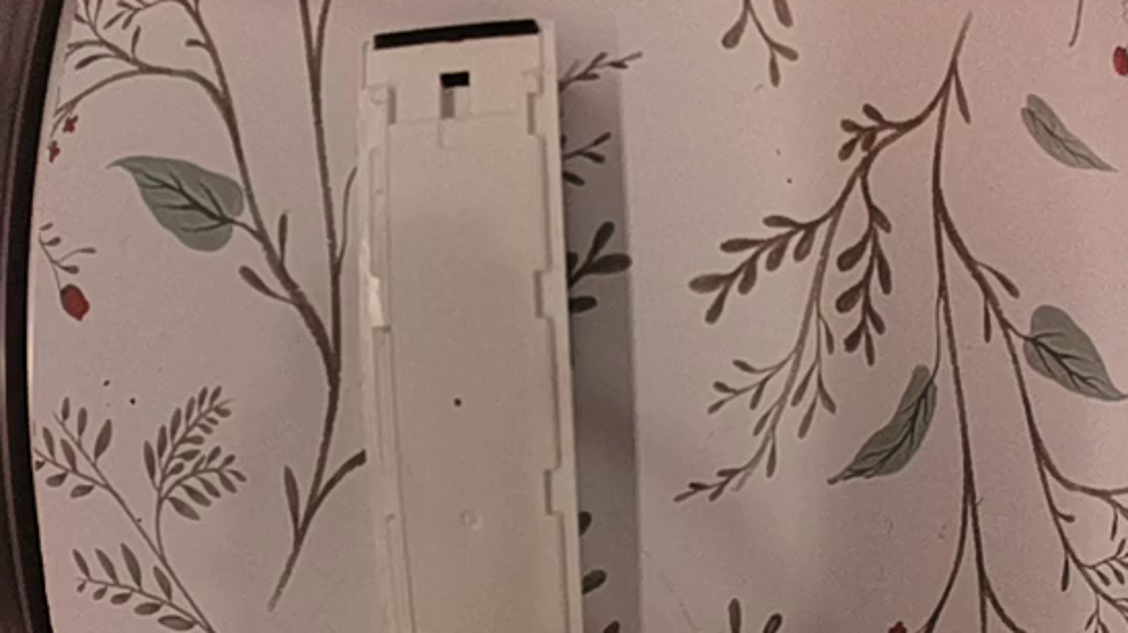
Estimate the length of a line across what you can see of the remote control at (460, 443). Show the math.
Real size ~ 2.8 cm
Edge pixels: (368, 448), (571, 438)
Size in the image = sqrt((571 - 368)**2 + (448 - 438)**2) = 203 px
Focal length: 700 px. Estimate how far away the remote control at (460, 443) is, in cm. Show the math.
Distance = focal length * real size / size in the image = 700 * 2.8 / 203 = 9.7 cm
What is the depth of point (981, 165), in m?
0.12
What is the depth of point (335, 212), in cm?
11.5
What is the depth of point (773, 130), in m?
0.12
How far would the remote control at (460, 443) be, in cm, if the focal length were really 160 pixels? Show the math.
Distance = focal length * real size / size in the image = 160 * 2.8 / 203 = 2.2 cm
